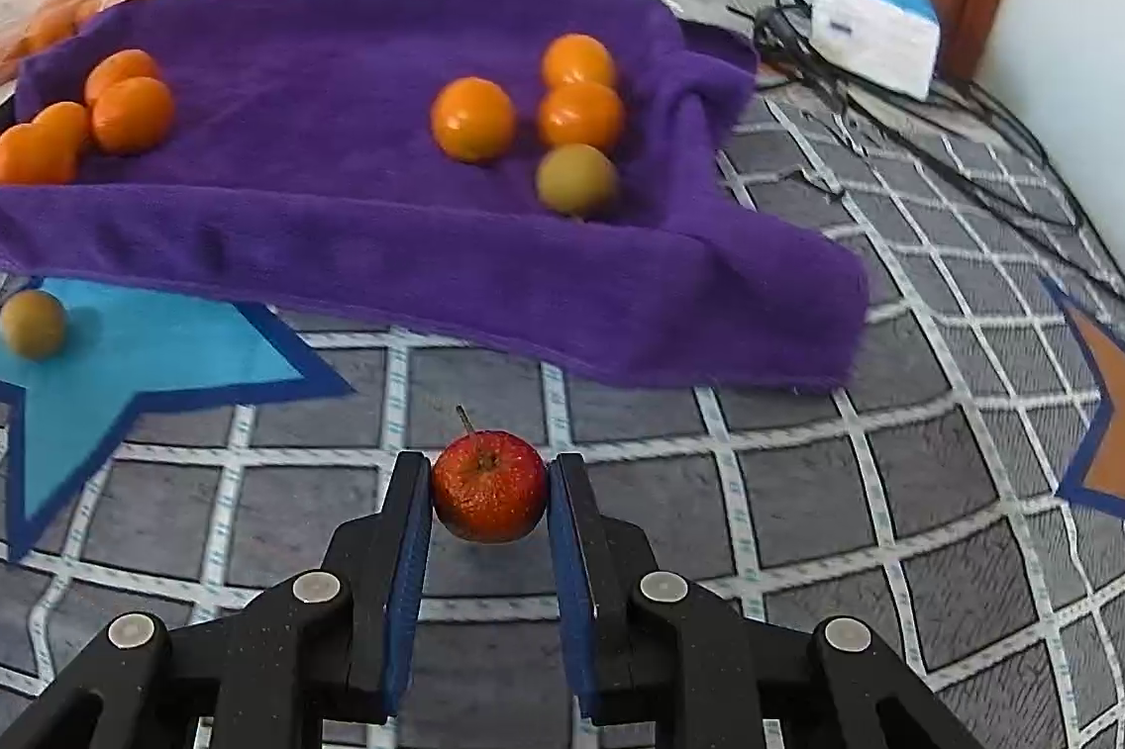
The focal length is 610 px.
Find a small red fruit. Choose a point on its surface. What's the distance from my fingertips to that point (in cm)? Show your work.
Where the fingertips would meet: pixel (493, 483), depth ≈ 12.9 cm
Small red fruit: pixel (490, 484), depth ≈ 10.8 cm
Ahead = object depth - fingertip depth = 10.8 - 12.9 = -2.1 cm
Right of the fingertips ≈ -0.1 cm
Down from the fingertips ≈ -0.6 cm
Total distance = sqrt(ahead^2 + right^2 + down^2) = sqrt((-2.1)^2 + (-0.1)^2 + (-0.6)^2) = 2.2 cm
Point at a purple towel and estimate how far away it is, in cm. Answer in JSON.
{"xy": [425, 256], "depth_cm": 16.1}
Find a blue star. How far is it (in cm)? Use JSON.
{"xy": [139, 350], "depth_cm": 17.1}
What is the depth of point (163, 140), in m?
0.242
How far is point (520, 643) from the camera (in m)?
0.119
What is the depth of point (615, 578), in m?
0.078
